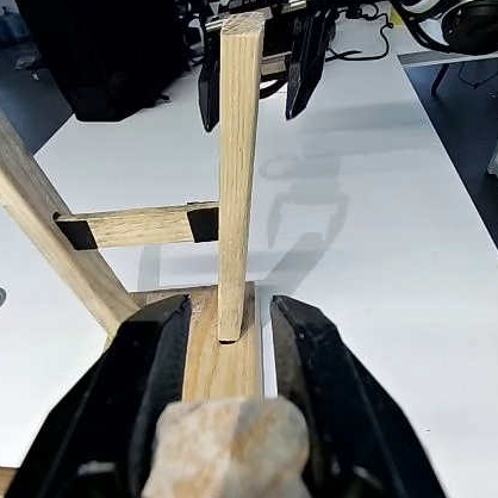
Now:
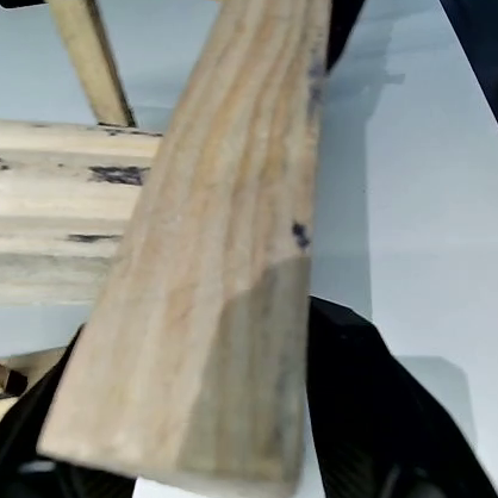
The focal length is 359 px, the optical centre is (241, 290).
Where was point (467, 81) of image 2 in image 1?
[479, 230]
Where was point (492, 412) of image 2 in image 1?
out of view
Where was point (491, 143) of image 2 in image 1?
out of view
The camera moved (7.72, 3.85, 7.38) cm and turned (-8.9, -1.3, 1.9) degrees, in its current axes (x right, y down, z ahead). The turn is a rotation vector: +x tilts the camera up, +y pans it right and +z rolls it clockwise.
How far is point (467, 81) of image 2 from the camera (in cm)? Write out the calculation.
Match in image 1: (479, 230)
Lens distortion: small
Corrected for the turn = (479, 230) rotated by (8.9, 1.3, -1.9) degrees = (498, 161)
Shift in y = 161 - 81 = 80 px
Pixels from centre = 161 - 290 = -129 px
Depth = (focal length × move down - pixels from centre × move ahead) / shift = (359 × 3.85 - (-129) × 7.38) / 80 = (1382.15 - (-952.02)) / 80 = 2334.17 / 80 = 29.2 cm
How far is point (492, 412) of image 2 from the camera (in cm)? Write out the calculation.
Match in image 1: out of view, so can't triangulate
Depth ≈ 15.5 cm
